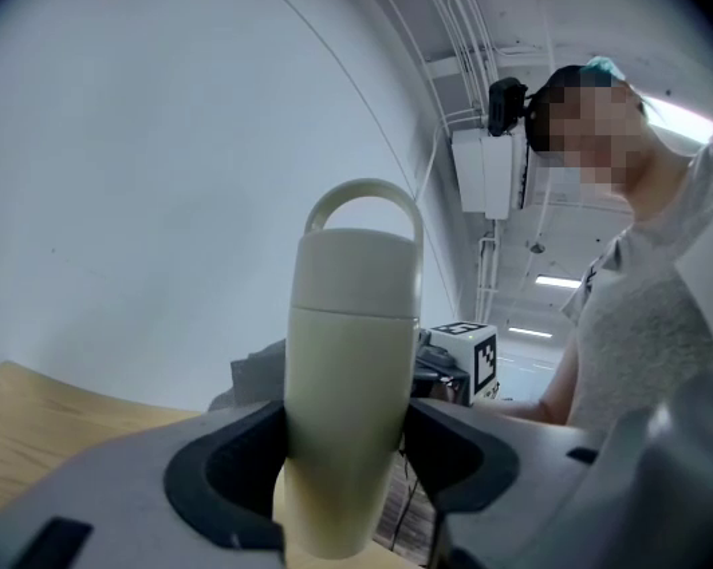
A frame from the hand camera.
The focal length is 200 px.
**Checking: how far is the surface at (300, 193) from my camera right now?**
0.604 meters

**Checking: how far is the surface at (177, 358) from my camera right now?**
0.348 meters

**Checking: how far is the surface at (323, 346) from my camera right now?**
0.063 meters

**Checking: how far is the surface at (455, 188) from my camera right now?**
2.093 meters

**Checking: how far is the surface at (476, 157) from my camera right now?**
1.503 meters

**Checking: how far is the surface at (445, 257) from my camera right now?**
2.216 meters

